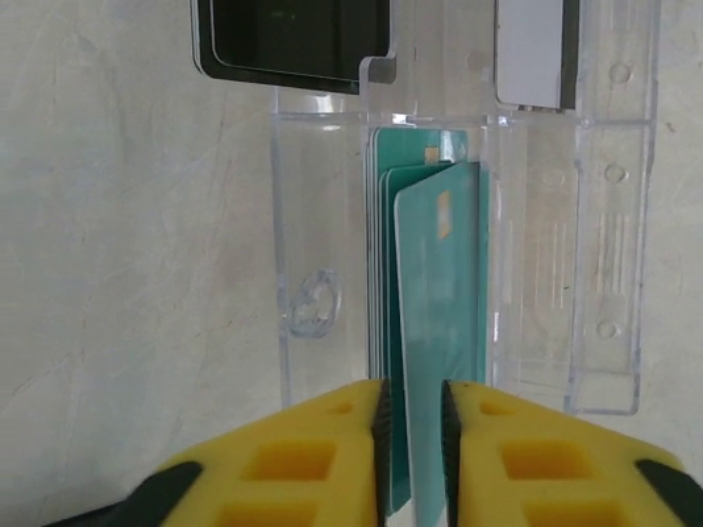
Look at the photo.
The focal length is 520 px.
- Is the left half of the image free of the silver-grey card @ x=532, y=1?
- Yes.
- Scanning upward from the bottom edge of the image, which of the silver-grey card @ x=532, y=1 or the teal credit card @ x=440, y=276 do you hit last?
- The silver-grey card.
- Would the silver-grey card @ x=532, y=1 be cut away before the middle if you cropped the photo bit by bit from its left side?
- No.
